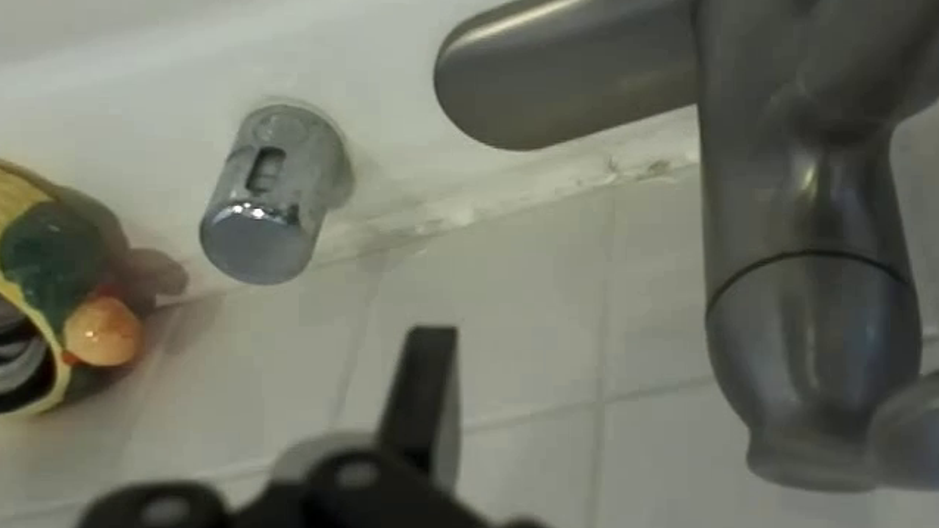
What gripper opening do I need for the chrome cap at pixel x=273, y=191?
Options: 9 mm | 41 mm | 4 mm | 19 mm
41 mm
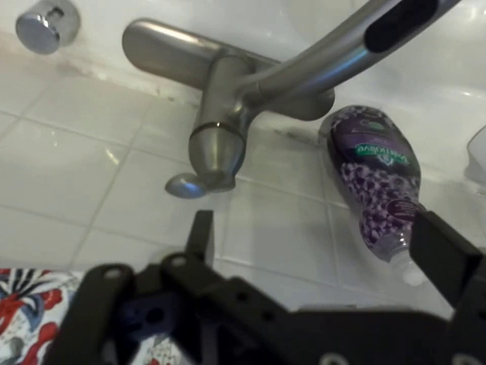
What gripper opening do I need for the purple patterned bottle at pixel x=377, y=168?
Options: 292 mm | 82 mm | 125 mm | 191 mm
82 mm
